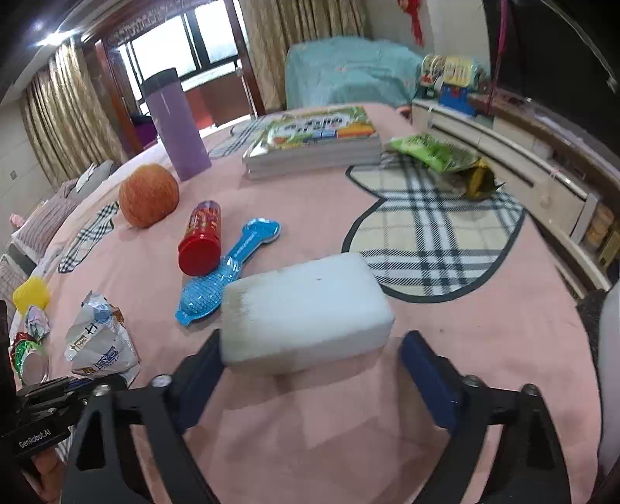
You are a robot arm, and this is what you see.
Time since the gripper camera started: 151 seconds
What's the z-distance of the red candy tube @ column 202, row 236 from the camera, in inches?
Answer:
About 6 inches
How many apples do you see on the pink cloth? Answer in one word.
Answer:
One
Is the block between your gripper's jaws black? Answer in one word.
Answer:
No
Next, the distance between the blue plastic spoon-shaped pack @ column 229, row 271 and the purple flask @ column 174, row 124. In inches, please.
Answer:
About 11 inches
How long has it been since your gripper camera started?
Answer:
It has been 151 seconds since my gripper camera started.
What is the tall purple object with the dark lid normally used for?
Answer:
Holding drinks
